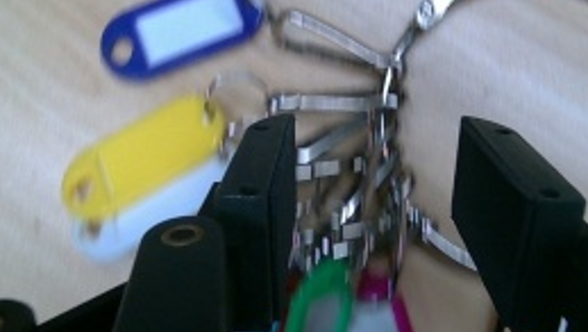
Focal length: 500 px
Question: The yellow tag at (146, 155) — depth (centimetres)? A rough figure will do.
Answer: about 14 centimeters

Question: Along the viewing direction, how far away is the blue tag at (185, 23) (centimetres)? A rough figure will do.
Answer: about 14 centimeters

Question: From the camera, how far is the spot at pixel (393, 26) (centimetres)? A rough figure will do.
Answer: about 14 centimeters

Question: What's the z-distance of the spot at pixel (294, 1) from the camera (centimetres)? A rough figure will do.
Answer: about 14 centimeters

Question: What's the 3D distance the yellow tag at (146, 155) to the blue tag at (185, 23) (centimetres)? A rough figure will do.
Answer: about 4 centimeters

Question: If I'm looking through this camera, how far away is the spot at pixel (346, 164) (centimetres)? A rough figure will do.
Answer: about 13 centimeters

Question: How far apart are the spot at pixel (69, 239) and the spot at pixel (180, 105) in real space, point to point (centimetres)? A rough figure will do.
Answer: about 5 centimeters

Question: The spot at pixel (139, 94) to the spot at pixel (393, 26), how far (centimetres)? A rough figure will do.
Answer: about 8 centimeters

